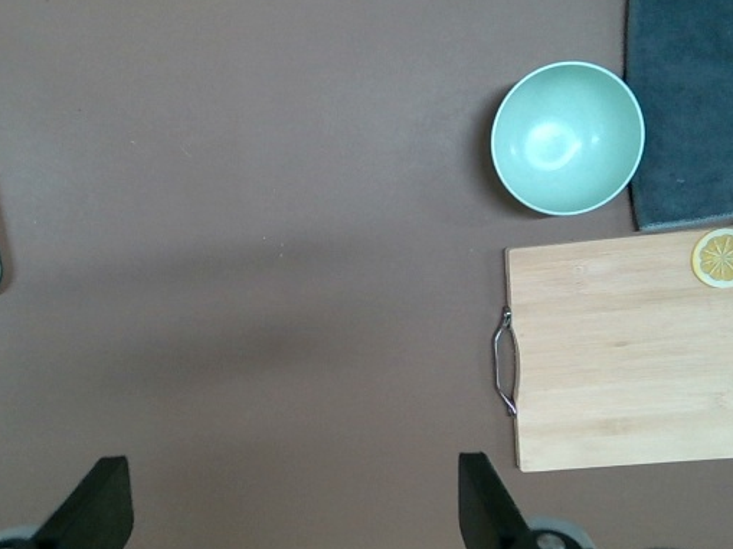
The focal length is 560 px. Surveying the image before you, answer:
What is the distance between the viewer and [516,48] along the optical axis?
53.5 cm

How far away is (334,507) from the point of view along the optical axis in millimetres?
611

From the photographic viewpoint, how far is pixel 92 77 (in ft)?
1.753

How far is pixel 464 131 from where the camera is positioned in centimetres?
54.7

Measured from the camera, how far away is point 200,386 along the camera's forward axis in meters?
0.588

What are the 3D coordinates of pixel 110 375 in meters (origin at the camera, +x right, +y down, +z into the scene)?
(-0.276, 0.109, 0.585)

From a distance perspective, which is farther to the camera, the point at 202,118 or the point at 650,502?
the point at 650,502

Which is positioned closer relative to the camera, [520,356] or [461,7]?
[461,7]

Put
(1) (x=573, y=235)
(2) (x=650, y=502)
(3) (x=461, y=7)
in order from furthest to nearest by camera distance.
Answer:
(2) (x=650, y=502), (1) (x=573, y=235), (3) (x=461, y=7)

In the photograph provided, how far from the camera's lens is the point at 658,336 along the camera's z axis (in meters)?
0.571

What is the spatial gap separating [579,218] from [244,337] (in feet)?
1.184

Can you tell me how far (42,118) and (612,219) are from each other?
0.582 meters

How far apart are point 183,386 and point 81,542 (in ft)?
1.618

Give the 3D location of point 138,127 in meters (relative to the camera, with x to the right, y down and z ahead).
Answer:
(-0.229, -0.148, 0.543)

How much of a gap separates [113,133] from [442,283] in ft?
1.203

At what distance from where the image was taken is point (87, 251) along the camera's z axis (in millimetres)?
563

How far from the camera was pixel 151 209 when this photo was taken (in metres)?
0.556

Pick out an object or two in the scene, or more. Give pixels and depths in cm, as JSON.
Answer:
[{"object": "cutting board", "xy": [647, 346], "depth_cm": 57.2}]
